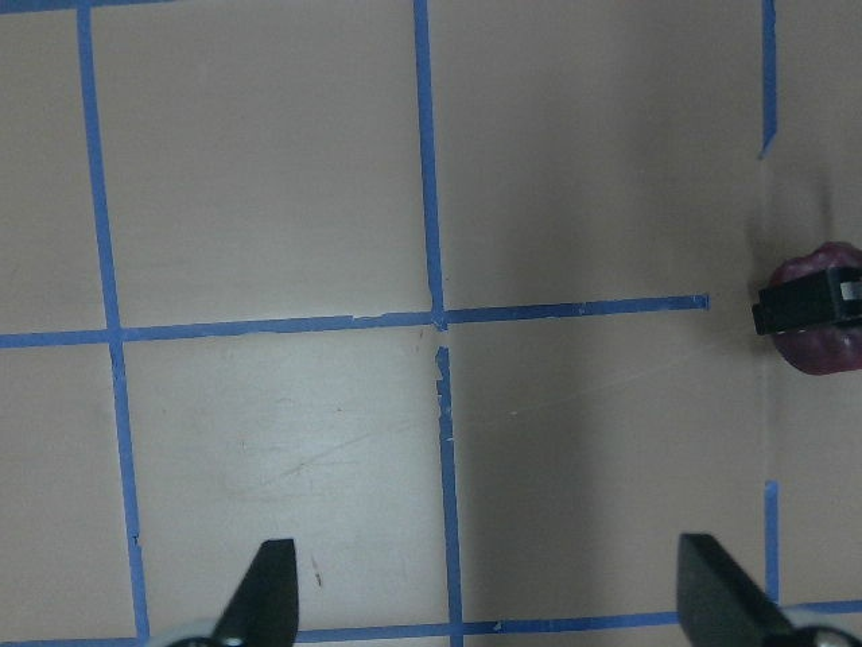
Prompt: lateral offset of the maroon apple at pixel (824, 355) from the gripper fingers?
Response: Right by 9.2in.

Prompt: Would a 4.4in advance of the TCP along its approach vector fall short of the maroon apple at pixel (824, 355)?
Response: Yes.

